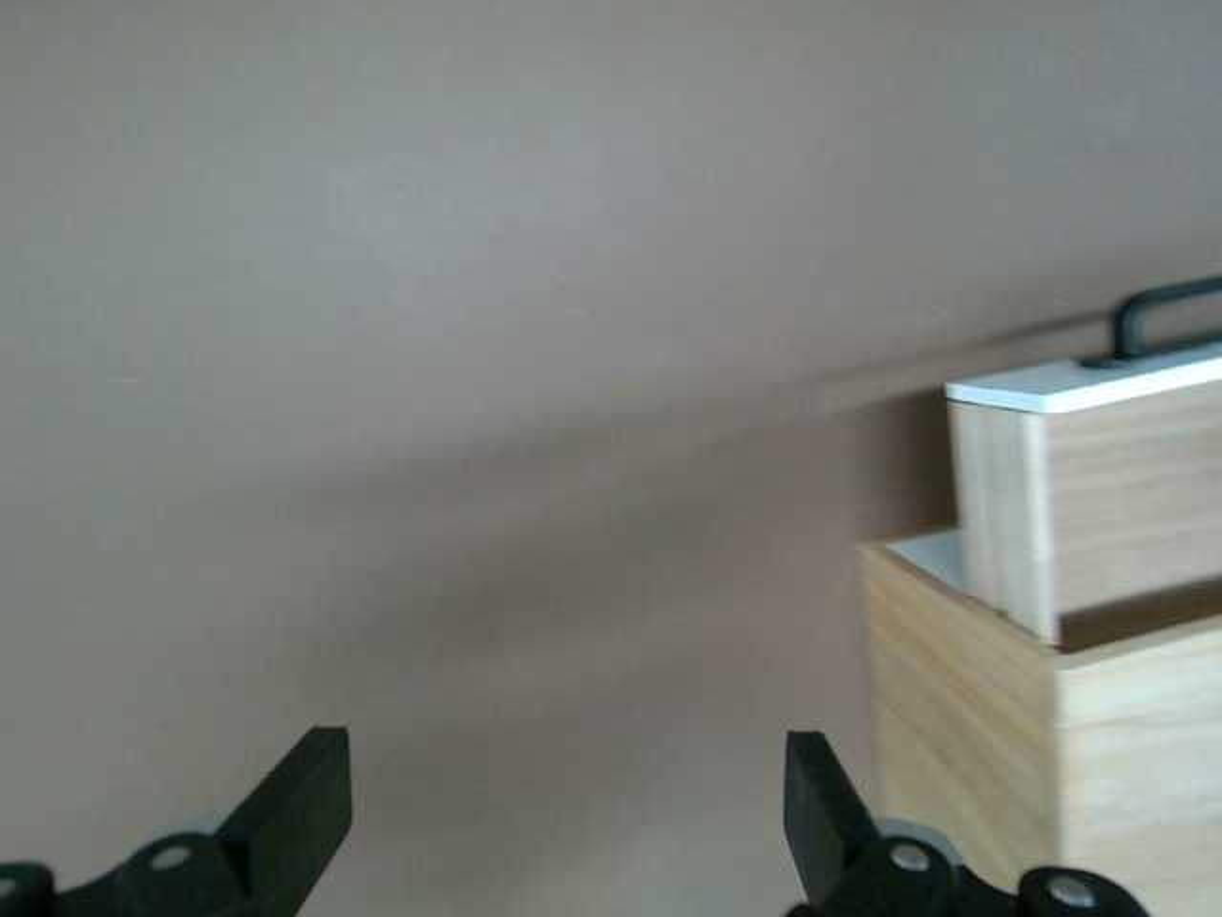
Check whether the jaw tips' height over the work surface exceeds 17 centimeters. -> Yes
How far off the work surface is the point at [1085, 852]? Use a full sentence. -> Measured up from the work surface, the point at [1085, 852] is at 20.8 centimeters.
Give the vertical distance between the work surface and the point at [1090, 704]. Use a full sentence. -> Relative to the work surface, the height of the point at [1090, 704] is 20.7 centimeters.
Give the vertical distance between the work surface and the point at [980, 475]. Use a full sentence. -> Measured up from the work surface, the point at [980, 475] is at 12.2 centimeters.
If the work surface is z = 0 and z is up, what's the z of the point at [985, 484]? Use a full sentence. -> The point at [985, 484] is 12.6 centimeters above the work surface.
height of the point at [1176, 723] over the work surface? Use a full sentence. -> The point at [1176, 723] is 20.7 centimeters above the work surface.
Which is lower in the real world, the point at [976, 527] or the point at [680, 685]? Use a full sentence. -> Of the point at [976, 527] and the point at [680, 685], the point at [680, 685] is lower.
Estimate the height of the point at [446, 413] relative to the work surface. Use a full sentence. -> The point at [446, 413] is 0.0 centimeters above the work surface.
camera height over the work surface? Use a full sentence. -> The lens's height over the work surface is 48.8 centimeters.
